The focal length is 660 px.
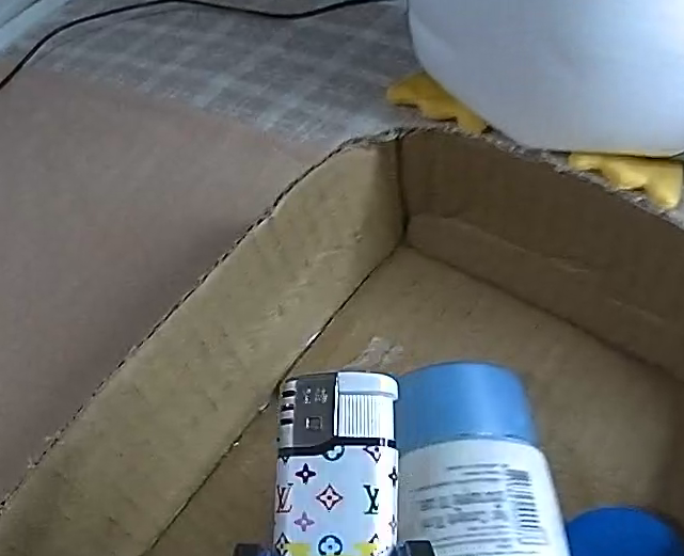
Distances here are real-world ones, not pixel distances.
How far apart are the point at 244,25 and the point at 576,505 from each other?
0.358m

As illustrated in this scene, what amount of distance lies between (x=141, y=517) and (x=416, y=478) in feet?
0.289

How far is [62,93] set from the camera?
0.390 meters

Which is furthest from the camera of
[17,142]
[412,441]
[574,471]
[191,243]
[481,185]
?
[17,142]

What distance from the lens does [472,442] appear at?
0.547 feet

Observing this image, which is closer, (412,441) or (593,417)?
(412,441)

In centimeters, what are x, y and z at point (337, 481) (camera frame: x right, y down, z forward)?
(-0.1, 3.6, 11.3)

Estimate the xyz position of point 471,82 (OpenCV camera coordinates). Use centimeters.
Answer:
(5.8, -9.1, 29.1)

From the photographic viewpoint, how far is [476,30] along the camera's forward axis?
272mm

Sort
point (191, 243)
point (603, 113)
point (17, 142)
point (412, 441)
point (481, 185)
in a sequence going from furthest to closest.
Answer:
point (17, 142)
point (191, 243)
point (603, 113)
point (481, 185)
point (412, 441)

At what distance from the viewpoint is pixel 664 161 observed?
284 millimetres

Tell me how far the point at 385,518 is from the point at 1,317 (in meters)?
0.230

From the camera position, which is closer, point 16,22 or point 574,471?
point 574,471

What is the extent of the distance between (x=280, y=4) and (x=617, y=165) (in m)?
0.258

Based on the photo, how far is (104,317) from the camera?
26.4 centimetres

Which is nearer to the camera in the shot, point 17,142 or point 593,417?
point 593,417

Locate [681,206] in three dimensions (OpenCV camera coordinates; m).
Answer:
(0.155, -0.038, 0.277)

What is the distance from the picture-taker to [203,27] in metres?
0.423

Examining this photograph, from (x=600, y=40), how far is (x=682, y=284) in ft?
0.345

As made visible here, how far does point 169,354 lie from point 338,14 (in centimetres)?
30.6

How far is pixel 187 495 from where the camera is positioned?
0.668ft

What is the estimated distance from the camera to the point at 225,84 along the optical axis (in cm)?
36.9

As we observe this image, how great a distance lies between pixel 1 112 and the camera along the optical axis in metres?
0.390
